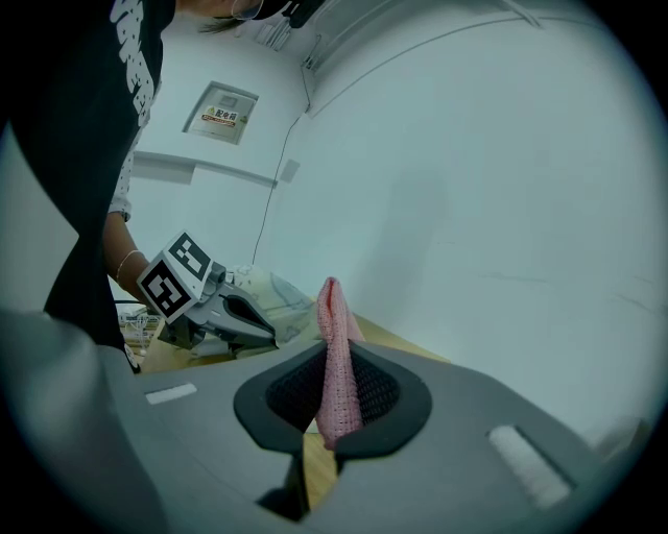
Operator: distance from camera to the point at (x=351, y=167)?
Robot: 676 mm
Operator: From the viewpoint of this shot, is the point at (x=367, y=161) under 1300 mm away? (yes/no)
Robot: Yes
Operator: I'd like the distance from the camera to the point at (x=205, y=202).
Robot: 917 mm
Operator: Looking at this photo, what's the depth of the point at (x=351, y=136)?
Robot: 694 mm
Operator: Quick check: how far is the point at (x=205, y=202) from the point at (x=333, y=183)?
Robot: 960 mm
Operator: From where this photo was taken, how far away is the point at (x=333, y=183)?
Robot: 768 mm
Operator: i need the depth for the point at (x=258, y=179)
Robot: 1116 mm
